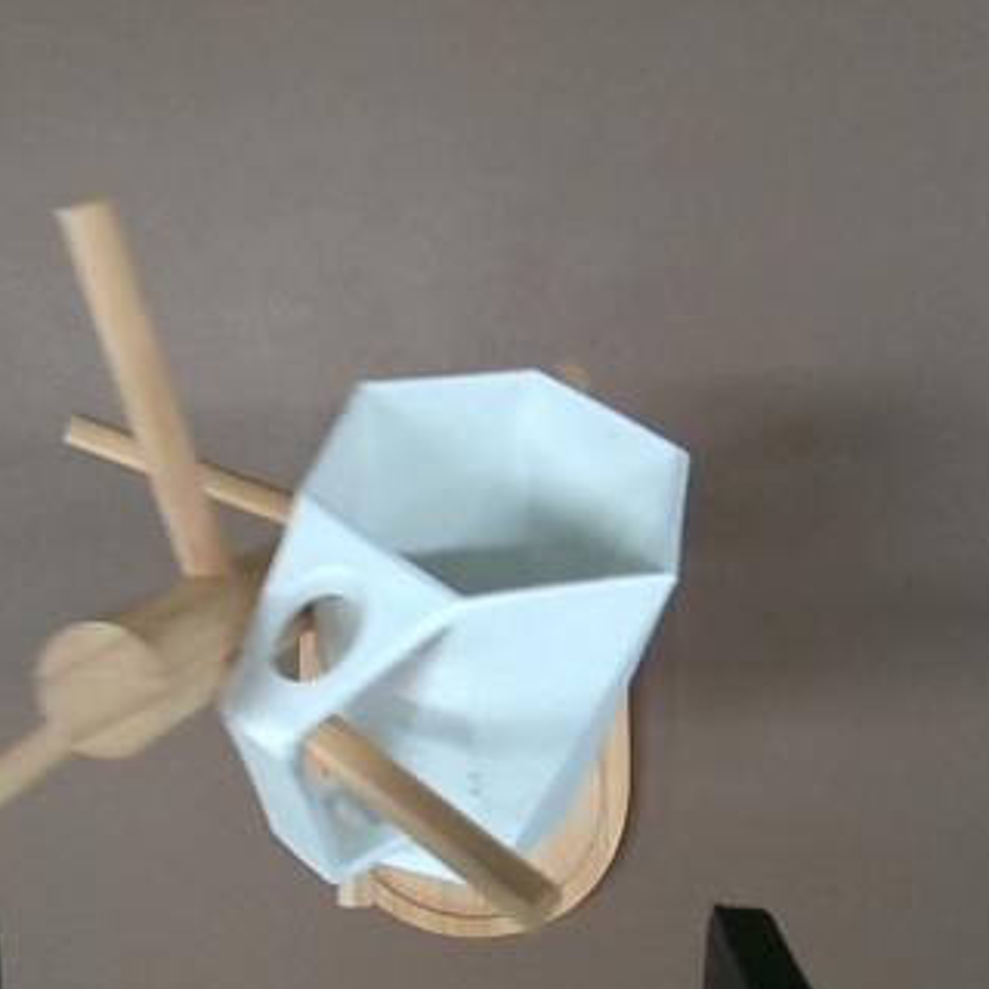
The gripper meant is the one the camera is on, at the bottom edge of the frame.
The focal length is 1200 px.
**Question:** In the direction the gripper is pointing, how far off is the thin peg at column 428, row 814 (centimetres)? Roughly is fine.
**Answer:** 5

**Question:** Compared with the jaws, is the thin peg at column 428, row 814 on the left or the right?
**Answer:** right

